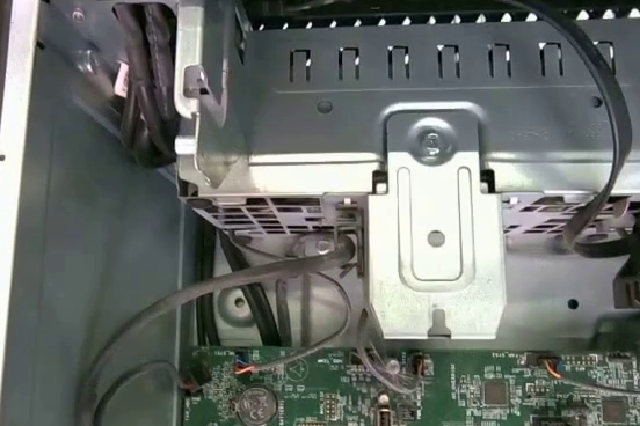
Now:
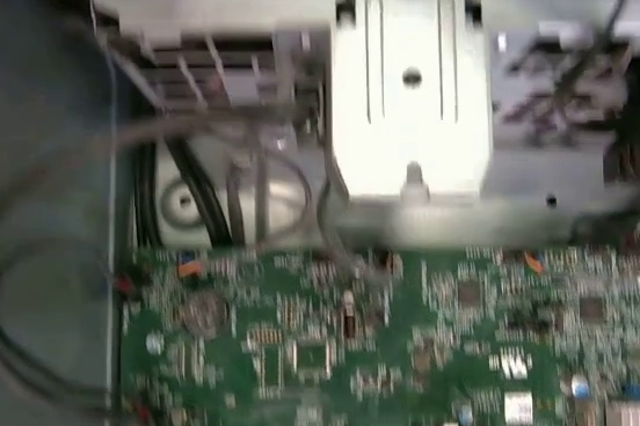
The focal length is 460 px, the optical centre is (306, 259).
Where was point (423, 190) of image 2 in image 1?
[446, 334]
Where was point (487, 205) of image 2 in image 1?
[511, 308]
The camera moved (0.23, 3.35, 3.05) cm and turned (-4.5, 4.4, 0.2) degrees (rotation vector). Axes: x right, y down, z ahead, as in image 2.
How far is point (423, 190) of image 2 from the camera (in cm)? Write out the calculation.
Same point in image 1: (446, 334)
Lens distortion: small
Without the rotation = (446, 334) rotated by (4.5, -4.4, -0.2) degrees = (407, 296)
Shift in y = 296 - 190 = 106 px
Pixels from centre = 296 - 259 = 37 px
Depth = (focal length * move down - pixels from centre * move ahead) / shift = (460 * 3.35 - 37 * 3.05) / 106 = (1541 - 112.85) / 106 = 1428.15 / 106 = 13.5 cm
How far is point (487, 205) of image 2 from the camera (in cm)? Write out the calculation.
Same point in image 1: (511, 308)
Lens distortion: small
Without the rotation = (511, 308) rotated by (4.5, -4.4, -0.2) degrees = (469, 270)
Shift in y = 270 - 205 = 65 px
Pixels from centre = 270 - 259 = 11 px
Depth = (focal length * move down - pixels from centre * move ahead) / shift = (460 * 3.35 - 11 * 3.05) / 65 = (1541 - 33.55) / 65 = 1507.45 / 65 = 23.2 cm
